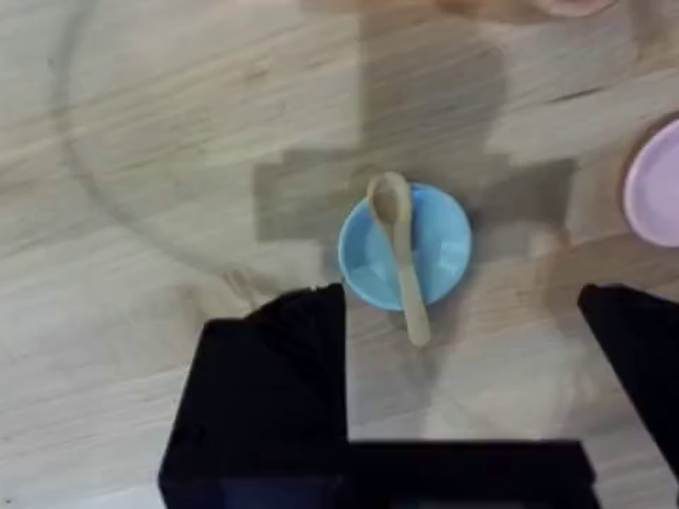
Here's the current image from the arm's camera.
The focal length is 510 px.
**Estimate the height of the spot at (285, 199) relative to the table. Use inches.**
It's 0.0 in up.

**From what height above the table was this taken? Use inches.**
The camera is at 11.4 in.

